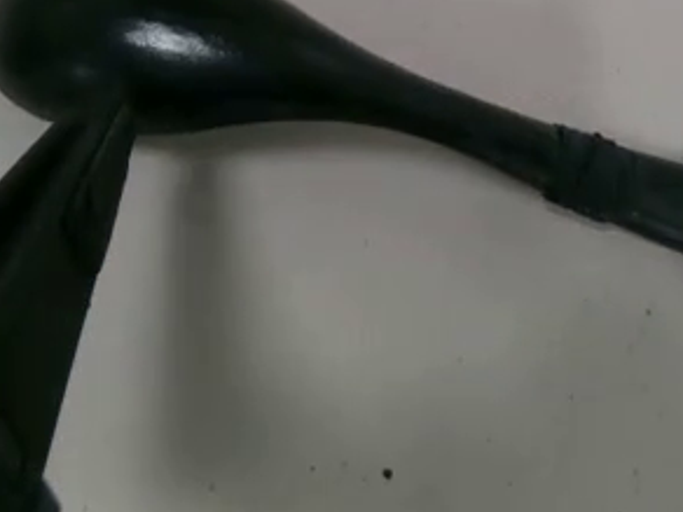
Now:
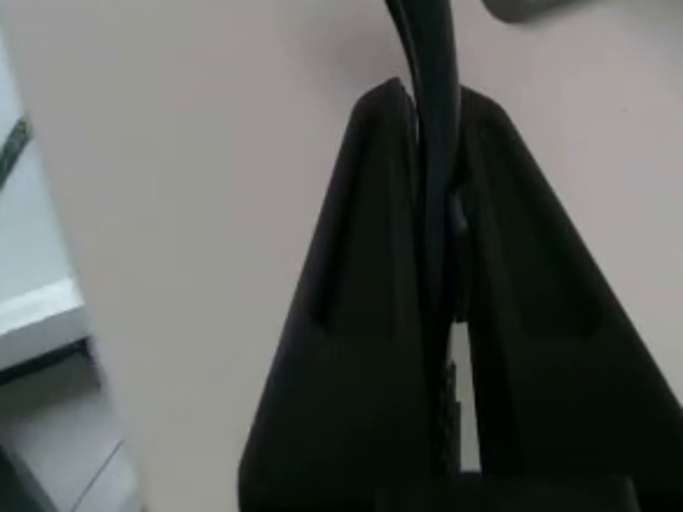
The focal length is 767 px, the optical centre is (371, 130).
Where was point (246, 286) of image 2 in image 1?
out of view
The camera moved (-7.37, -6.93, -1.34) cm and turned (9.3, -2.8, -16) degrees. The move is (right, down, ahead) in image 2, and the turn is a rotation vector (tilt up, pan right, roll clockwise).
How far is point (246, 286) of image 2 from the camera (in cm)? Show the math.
In image 1: out of view, so can't triangulate
Depth by eye ≈ 17.6 cm
